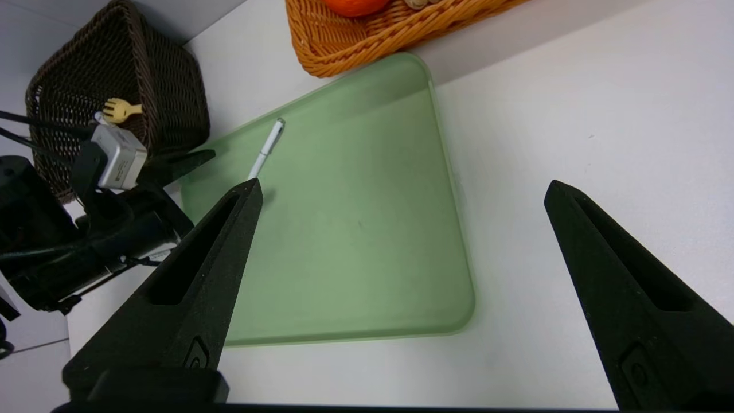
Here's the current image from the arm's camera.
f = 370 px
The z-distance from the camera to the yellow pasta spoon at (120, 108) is 57 cm.
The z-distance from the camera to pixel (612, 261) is 8 cm.
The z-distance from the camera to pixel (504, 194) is 32 cm.
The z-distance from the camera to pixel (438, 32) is 34 cm.
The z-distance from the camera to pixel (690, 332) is 7 cm.
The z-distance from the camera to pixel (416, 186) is 36 cm.
